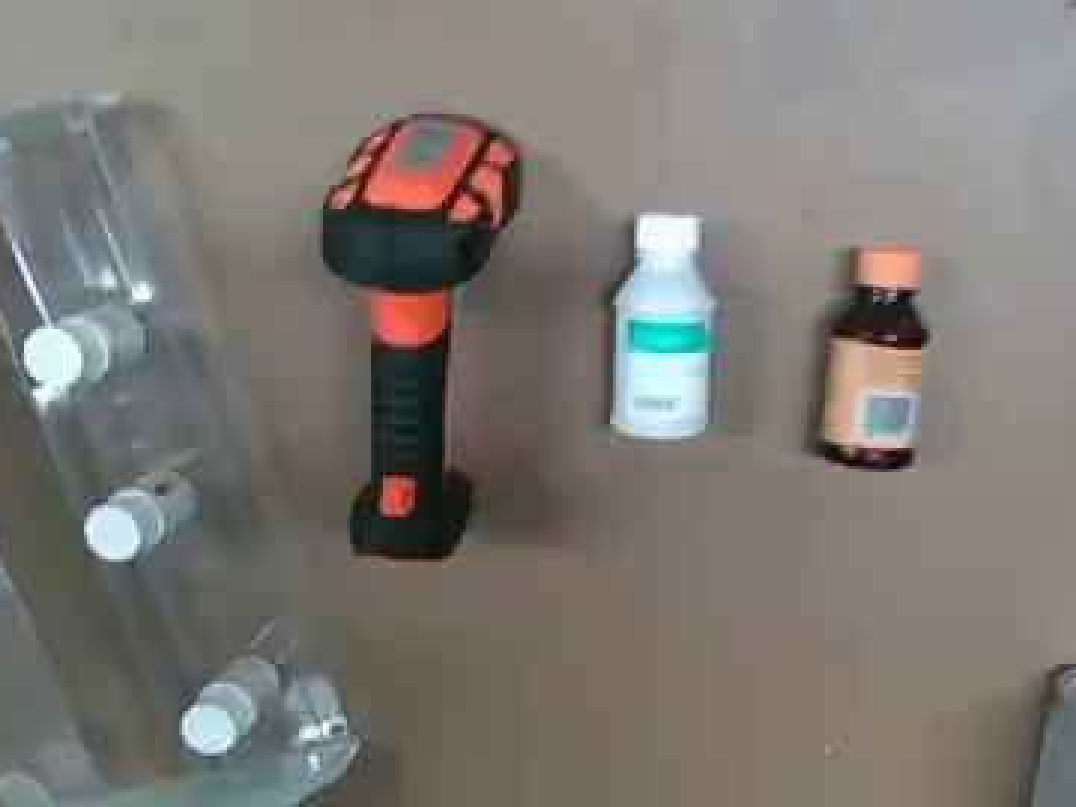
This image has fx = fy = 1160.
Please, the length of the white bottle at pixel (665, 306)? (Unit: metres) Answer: About 0.098 m.
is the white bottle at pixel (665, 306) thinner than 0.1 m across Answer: Yes.
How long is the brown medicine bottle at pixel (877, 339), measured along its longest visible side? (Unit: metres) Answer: About 0.099 m.
